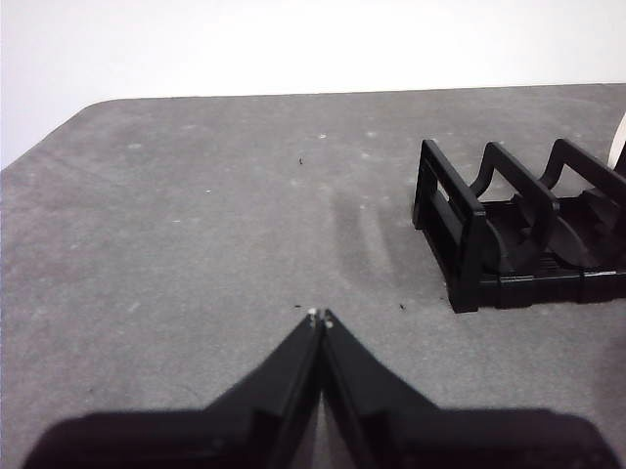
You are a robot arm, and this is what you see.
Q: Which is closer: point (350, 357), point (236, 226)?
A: point (350, 357)
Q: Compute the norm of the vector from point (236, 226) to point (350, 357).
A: approximately 308 mm
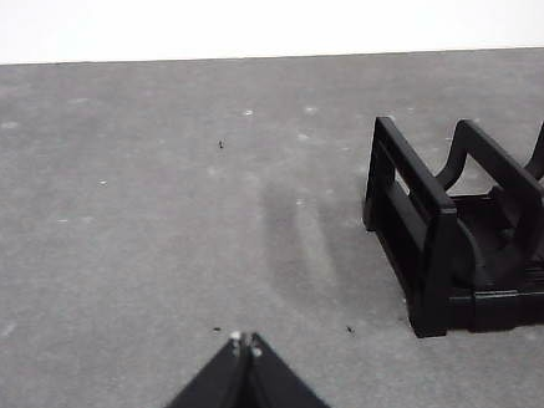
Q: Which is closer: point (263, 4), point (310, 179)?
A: point (310, 179)
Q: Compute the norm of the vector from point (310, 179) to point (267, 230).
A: approximately 84 mm
